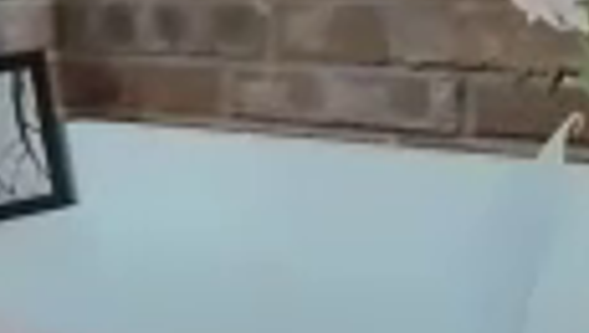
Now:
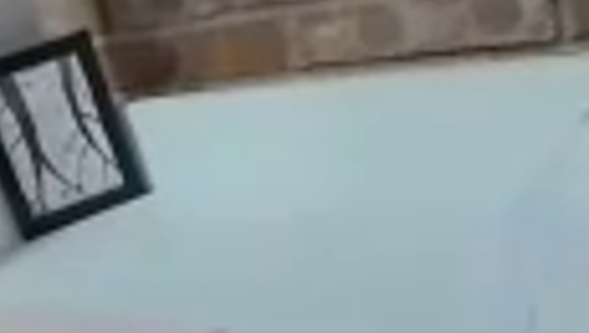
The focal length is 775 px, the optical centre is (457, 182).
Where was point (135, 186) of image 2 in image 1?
[62, 197]
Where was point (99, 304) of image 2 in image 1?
[11, 302]
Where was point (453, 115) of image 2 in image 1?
[352, 187]
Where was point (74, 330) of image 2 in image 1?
out of view
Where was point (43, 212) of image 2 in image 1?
out of view
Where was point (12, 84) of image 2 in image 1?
out of view
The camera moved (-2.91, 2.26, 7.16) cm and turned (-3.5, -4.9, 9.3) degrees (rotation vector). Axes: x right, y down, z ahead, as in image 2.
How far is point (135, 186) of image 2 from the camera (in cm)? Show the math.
Same point in image 1: (62, 197)
Lens distortion: too large to triangulate
Depth ≈ 65.9 cm
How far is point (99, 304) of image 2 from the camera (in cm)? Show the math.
Same point in image 1: (11, 302)
Lens distortion: too large to triangulate
Depth ≈ 49.5 cm
